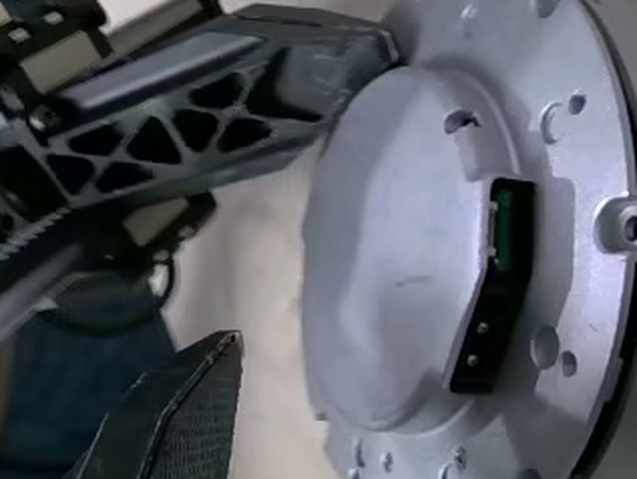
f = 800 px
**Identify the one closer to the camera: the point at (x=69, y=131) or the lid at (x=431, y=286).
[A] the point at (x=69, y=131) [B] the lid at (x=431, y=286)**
[B] the lid at (x=431, y=286)

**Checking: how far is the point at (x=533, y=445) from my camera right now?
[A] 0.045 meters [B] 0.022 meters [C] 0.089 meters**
[C] 0.089 meters

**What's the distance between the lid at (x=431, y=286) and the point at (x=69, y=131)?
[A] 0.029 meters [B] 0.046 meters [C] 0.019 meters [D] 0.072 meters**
[D] 0.072 meters

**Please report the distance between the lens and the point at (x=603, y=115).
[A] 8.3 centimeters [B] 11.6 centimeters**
[A] 8.3 centimeters

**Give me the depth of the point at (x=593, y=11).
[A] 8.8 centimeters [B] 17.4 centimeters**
[A] 8.8 centimeters

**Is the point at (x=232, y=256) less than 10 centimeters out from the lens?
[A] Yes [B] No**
[B] No

